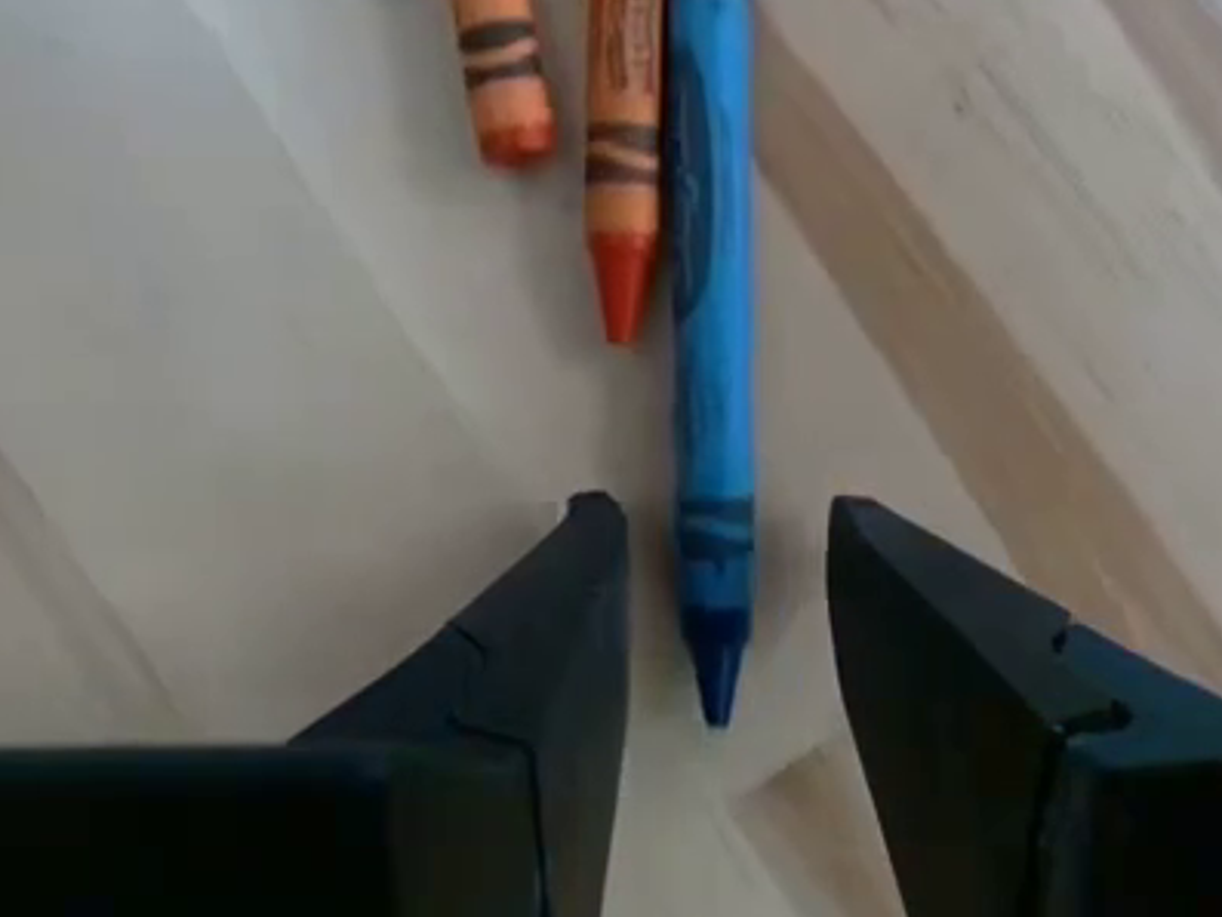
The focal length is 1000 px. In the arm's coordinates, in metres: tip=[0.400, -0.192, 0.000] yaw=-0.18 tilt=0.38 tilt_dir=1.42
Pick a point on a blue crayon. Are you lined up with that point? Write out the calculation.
Blue crayon: pixel (700, 275)
Where the gripper would land: (746, 535)
Gap right in the image ≈ -0.005 m
Gap up in the image ≈ 0.029 m
Image right, in the arm's axes = (cos(yaw), sin(yaw)) = (cos(-0.18), sin(-0.18)) = (0.984, -0.179)
Image up, in the arm's axes = (-sin(yaw), cos(yaw)) = (0.179, 0.984)
Move = gap right × image right + gap up × image up = -0.005 × (0.984, -0.179) + 0.029 × (0.179, 0.984) = (0.000, 0.029) m
Goal = tip + move = (0.400, -0.192) + (0.000, 0.029) = (0.400, -0.163) m
Distance to move = √(0.000² + 0.029²) = 0.029 m
Lined up (within 0.02 m)? 0.029 ≥ 0.02, so no
